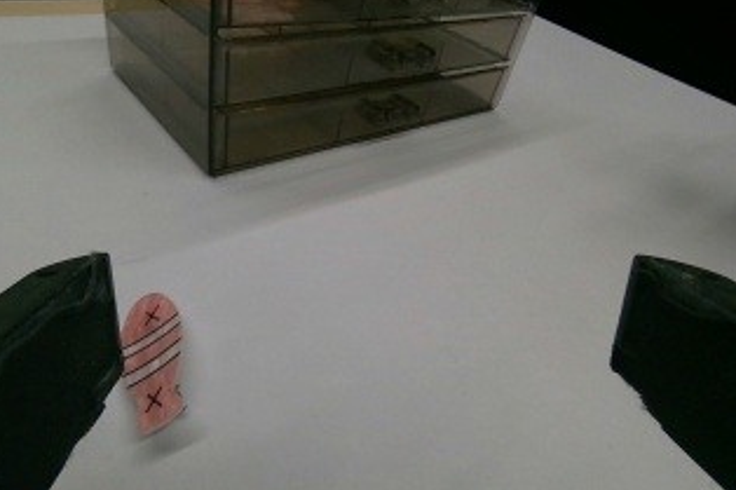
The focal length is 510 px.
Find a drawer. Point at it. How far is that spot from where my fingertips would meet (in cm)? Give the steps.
Where the fingertips would meet: pixel (379, 296), depth ≈ 11.2 cm
Drawer: pixel (268, 69), depth ≈ 23.2 cm
Forward = object depth - fingertip depth = 23.2 - 11.2 = 12.0 cm
Right of the fingertips ≈ -3.9 cm
Down from the fingertips ≈ -9.7 cm
Distance = √(forward² + right² + down²) = √(12.0² + (-3.9)² + (-9.7)²) = 15.9 cm
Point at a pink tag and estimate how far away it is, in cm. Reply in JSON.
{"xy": [151, 331], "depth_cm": 17.0}
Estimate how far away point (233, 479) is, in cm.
14.3
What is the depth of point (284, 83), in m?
0.242
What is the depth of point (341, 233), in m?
0.236
